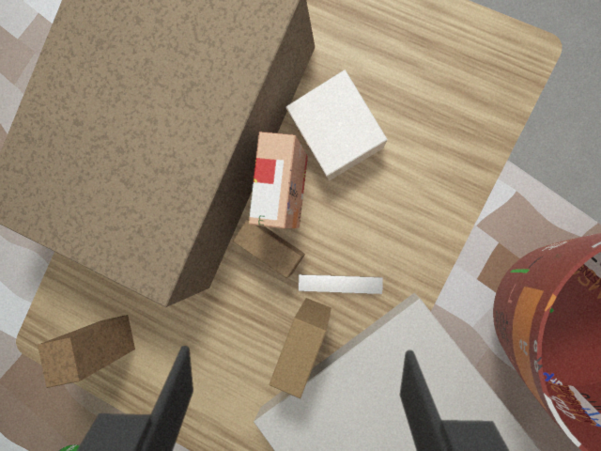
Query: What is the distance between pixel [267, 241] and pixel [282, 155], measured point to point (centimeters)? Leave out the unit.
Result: 7.6
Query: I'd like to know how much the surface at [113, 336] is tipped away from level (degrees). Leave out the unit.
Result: 90
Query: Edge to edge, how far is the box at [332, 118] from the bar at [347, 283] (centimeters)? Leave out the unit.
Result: 7.7
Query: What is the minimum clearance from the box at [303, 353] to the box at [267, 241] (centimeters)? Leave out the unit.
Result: 2.2
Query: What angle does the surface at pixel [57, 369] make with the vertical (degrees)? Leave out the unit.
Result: 90
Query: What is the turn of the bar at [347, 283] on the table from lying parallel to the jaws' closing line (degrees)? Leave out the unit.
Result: 0
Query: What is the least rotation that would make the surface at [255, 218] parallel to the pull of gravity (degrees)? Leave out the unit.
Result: 89
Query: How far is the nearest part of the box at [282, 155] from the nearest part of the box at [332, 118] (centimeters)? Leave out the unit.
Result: 0.5
